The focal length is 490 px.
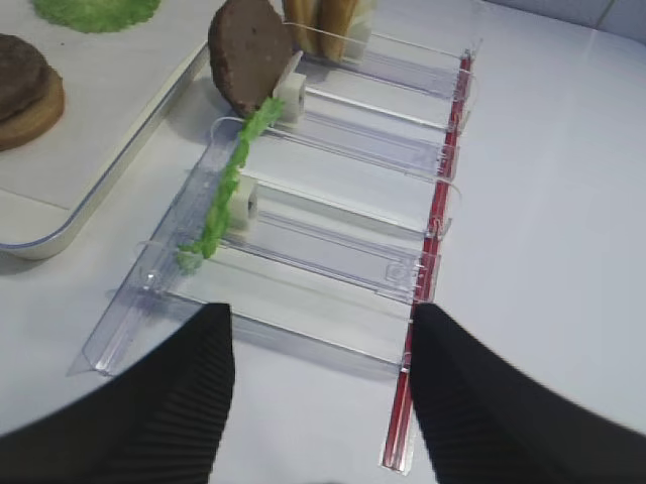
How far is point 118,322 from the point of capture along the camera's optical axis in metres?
0.29

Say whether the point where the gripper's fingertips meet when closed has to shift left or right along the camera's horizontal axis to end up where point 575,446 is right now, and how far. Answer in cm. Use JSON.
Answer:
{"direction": "right", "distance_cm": 3.1}

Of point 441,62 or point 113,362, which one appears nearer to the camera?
point 113,362

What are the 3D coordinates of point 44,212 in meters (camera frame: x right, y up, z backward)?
(-0.186, 0.010, -0.329)

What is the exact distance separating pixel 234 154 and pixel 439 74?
288mm

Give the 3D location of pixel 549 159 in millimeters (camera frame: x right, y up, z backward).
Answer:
(191, 57, -423)

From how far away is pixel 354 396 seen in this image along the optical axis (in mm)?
284

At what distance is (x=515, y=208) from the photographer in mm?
386

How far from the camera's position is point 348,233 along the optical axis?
0.35 m

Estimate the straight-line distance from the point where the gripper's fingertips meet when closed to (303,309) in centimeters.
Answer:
19.3

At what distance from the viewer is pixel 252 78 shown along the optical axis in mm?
365

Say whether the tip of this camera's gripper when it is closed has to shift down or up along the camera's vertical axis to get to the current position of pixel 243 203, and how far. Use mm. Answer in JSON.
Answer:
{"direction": "up", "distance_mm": 40}

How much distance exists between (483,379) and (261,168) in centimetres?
31.3

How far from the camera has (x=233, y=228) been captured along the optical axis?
33.2 cm

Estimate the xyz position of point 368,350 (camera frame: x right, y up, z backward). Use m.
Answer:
(0.026, -0.076, -0.302)

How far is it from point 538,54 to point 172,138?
0.38 meters

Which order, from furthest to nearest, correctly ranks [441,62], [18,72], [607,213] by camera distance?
[441,62], [607,213], [18,72]

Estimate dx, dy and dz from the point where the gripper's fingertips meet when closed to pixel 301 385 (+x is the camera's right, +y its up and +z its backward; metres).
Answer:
(-0.014, -0.067, -0.162)

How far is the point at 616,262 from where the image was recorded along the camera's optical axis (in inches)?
14.43

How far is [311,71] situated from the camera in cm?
45.5

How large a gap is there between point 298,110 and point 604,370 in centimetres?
28.2

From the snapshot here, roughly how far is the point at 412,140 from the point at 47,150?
0.28m

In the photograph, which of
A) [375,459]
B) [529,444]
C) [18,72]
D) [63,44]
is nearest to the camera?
[529,444]

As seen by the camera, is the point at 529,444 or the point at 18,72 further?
the point at 18,72

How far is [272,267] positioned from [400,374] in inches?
4.18

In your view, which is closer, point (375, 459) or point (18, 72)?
point (375, 459)

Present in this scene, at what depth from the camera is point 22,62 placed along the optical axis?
35.6 cm
